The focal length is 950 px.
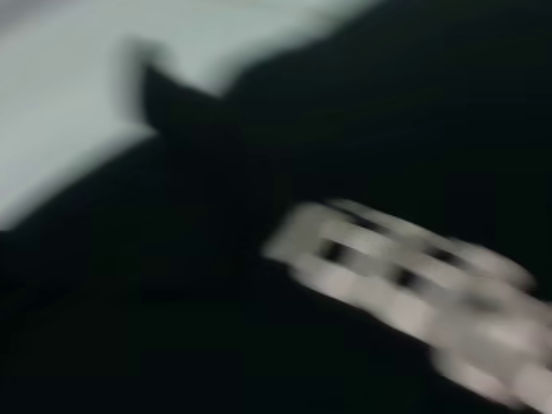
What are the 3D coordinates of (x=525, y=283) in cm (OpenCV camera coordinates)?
(9.0, 2.8, 35.3)

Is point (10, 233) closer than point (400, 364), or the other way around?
point (400, 364)

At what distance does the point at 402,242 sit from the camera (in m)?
0.393

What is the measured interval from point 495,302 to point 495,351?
2.3 centimetres

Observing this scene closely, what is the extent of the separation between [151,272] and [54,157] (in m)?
0.153

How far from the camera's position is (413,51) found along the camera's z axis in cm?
51.2

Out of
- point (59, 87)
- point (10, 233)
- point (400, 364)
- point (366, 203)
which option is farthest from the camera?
point (59, 87)

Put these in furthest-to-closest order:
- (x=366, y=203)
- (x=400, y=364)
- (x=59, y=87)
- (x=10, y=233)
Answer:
(x=59, y=87), (x=10, y=233), (x=366, y=203), (x=400, y=364)

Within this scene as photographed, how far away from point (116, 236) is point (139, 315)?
63mm

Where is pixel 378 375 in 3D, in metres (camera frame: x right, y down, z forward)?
(0.036, 0.060, 0.346)

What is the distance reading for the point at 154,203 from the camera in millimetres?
482

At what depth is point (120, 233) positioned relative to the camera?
471 millimetres

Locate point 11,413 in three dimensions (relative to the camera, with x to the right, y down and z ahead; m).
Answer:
(-0.108, 0.085, 0.399)

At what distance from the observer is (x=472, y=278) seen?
0.362 metres

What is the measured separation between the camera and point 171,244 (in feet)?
1.482

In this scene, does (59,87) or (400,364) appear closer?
(400,364)

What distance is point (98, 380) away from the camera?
39.8 cm

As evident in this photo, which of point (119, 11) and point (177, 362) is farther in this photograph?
point (119, 11)

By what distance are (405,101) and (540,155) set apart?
0.088 metres

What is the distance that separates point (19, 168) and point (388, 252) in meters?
0.268

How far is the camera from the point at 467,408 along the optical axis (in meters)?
0.319

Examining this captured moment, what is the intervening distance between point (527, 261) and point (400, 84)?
0.157 m

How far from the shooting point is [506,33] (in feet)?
1.619
